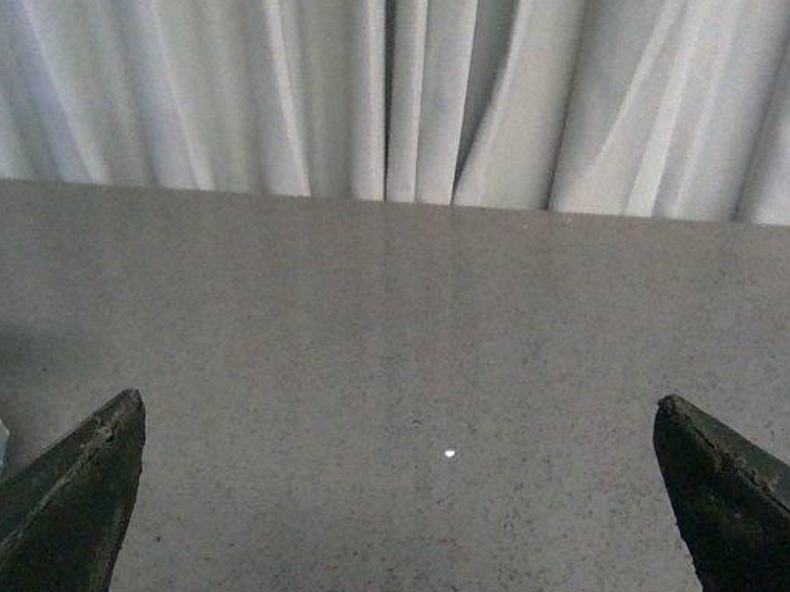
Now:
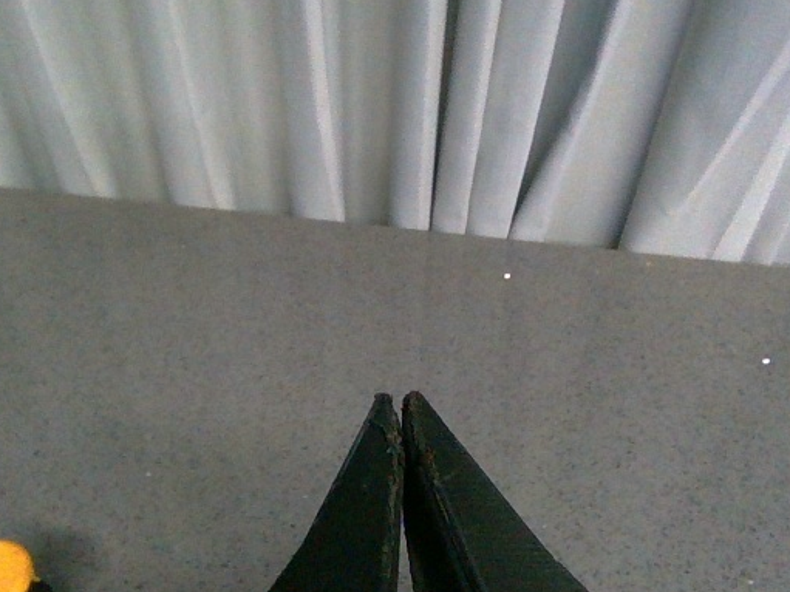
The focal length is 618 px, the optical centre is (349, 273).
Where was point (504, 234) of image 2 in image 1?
[447, 201]
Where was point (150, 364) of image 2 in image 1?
[139, 305]
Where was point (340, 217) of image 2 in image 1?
[306, 192]
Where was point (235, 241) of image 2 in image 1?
[214, 214]
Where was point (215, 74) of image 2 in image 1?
[194, 69]
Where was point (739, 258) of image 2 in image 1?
[648, 214]
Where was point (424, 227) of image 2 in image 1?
[379, 198]
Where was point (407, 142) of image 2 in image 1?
[360, 123]
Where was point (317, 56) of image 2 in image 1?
[279, 49]
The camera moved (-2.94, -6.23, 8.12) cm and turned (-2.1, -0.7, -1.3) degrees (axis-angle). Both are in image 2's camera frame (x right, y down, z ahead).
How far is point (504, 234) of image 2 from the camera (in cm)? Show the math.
In image 1: (447, 201)
Lens distortion: small
With the camera's turn undone = (447, 201) rotated by (2.1, 0.7, 1.3) degrees = (457, 180)
Disparity in y = 180 - 234 = -54 px
Pixels from centre = 180 - 273 = -93 px
Depth = (focal length × move down - pixels from centre × move ahead) / disparity = (618 × (-6.23) - (-93) × 8.12) / (-54) = (-3850.14 - (-755.16)) / (-54) = -3094.98 / (-54) = 57.3 cm
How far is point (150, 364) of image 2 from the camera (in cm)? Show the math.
In image 1: (139, 305)
Lens distortion: small
With the camera's turn undone = (139, 305) rotated by (2.1, 0.7, 1.3) degrees = (147, 278)
Disparity in y = 278 - 364 = -86 px
Pixels from centre = 278 - 273 = 5 px
Depth = (focal length × move down - pixels from centre × move ahead) / disparity = (618 × (-6.23) - 5 × 8.12) / (-86) = (-3850.14 - 40.6) / (-86) = -3890.74 / (-86) = 45.2 cm
